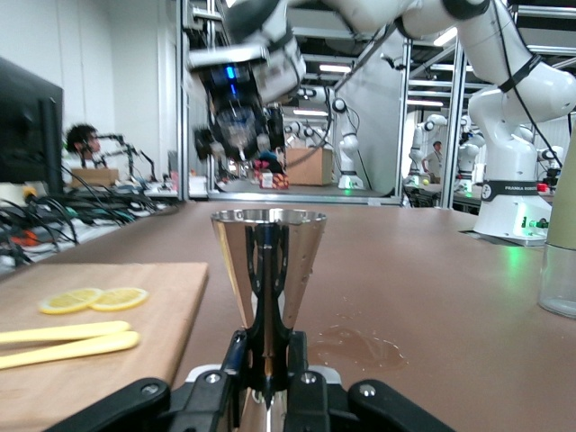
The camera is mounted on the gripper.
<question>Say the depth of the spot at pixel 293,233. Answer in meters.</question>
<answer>0.119 m.</answer>
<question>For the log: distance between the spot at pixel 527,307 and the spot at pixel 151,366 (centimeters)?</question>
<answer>44.5 cm.</answer>
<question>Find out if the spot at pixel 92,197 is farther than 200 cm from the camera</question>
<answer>Nope.</answer>
